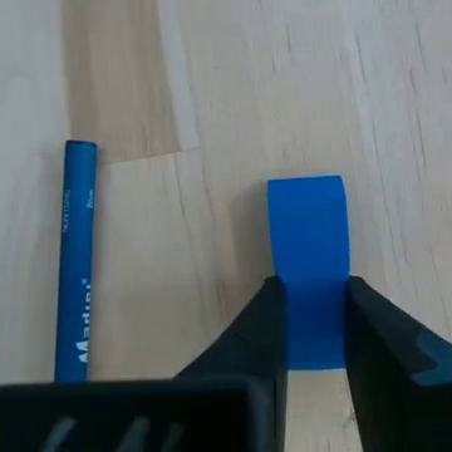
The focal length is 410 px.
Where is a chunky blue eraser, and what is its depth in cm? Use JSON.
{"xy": [309, 224], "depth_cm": 8.7}
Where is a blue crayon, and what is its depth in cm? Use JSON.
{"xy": [79, 150], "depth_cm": 9.6}
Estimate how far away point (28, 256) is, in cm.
10.2
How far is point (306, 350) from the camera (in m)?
0.089
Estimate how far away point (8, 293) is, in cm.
10.2
